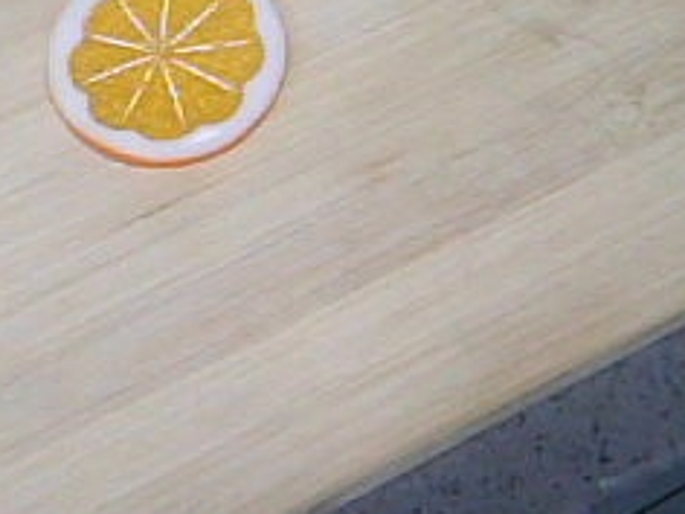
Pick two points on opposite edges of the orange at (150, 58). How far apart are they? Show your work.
Real size ≈ 5.5 cm
Opposite edges: (50, 58), (282, 58)
Apparent size = 282 - 50 = 232 px
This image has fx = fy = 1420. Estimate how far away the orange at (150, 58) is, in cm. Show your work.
Distance from the camera = focal length × real size / apparent size = 1420 × 5.5 / 232 = 33.7 cm
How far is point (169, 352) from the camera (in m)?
0.303
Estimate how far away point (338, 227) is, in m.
0.316
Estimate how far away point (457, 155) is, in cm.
32.4
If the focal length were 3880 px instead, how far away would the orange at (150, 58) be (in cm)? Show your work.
Distance from the camera = focal length × real size / apparent size = 3880 × 5.5 / 232 = 92.0 cm
